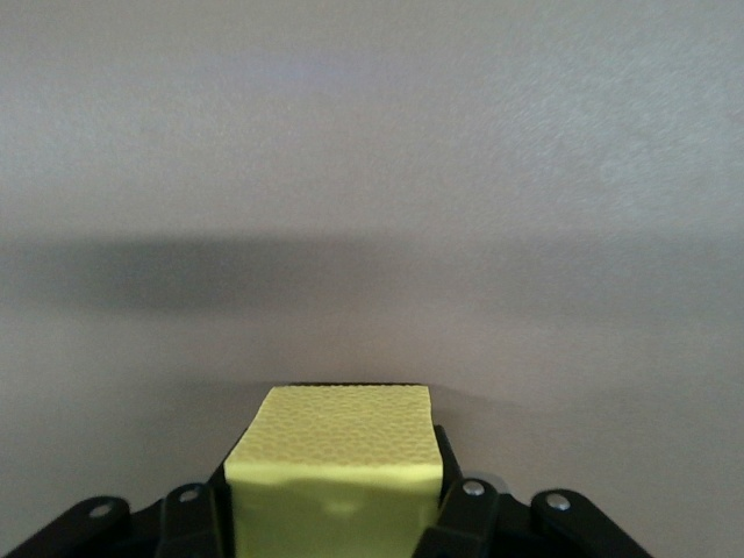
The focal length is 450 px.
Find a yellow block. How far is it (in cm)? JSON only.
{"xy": [334, 470], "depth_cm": 11.2}
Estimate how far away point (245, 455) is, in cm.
11.6
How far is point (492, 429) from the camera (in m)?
0.176
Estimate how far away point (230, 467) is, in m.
0.113
